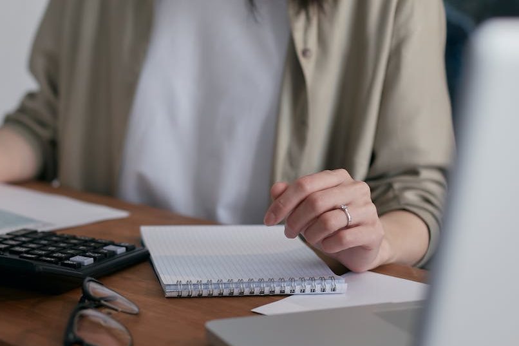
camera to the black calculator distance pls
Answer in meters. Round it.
0.96 meters
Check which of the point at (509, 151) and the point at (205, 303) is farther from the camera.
the point at (205, 303)
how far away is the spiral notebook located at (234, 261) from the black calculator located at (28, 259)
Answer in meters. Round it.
0.17 meters
